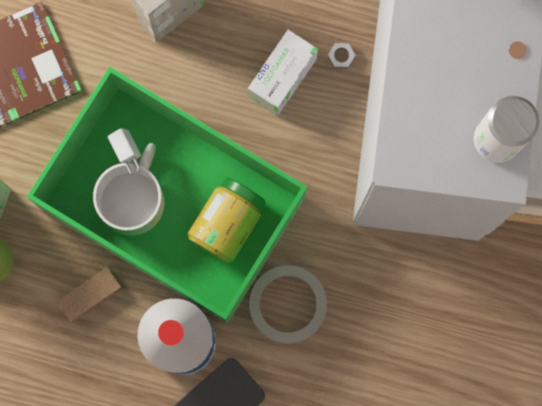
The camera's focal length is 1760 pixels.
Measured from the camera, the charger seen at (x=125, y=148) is 2.28m away.
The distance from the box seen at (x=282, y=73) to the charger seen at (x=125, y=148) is 0.23m.
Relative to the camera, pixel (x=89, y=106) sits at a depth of 2.27m.
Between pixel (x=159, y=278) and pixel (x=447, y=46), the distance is 0.52m.
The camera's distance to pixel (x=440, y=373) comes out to 2.35m.
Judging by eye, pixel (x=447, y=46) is 1.96m from the camera.
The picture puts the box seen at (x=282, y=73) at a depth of 2.33m.
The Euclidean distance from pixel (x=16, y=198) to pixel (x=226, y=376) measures 0.37m.
